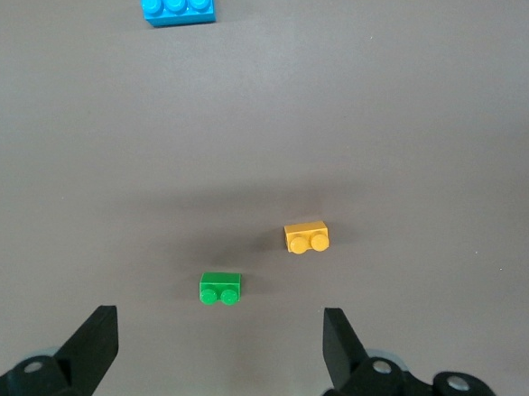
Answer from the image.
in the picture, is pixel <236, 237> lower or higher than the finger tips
Higher

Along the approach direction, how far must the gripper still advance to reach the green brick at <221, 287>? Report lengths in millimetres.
~370 millimetres

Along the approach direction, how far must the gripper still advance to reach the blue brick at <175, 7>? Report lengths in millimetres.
~314 millimetres

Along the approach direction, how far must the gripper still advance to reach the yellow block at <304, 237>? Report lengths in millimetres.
~355 millimetres

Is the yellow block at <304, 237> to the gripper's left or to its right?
Right

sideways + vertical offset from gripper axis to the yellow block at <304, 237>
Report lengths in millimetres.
100 millimetres right, 50 millimetres down

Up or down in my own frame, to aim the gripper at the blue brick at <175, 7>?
Up

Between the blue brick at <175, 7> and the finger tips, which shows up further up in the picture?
The blue brick at <175, 7>

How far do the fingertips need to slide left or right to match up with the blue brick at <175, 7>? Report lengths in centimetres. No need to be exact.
8 centimetres left

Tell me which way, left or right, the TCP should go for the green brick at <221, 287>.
Left

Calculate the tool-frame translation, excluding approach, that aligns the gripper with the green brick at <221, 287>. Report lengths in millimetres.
25 millimetres left, 133 millimetres down

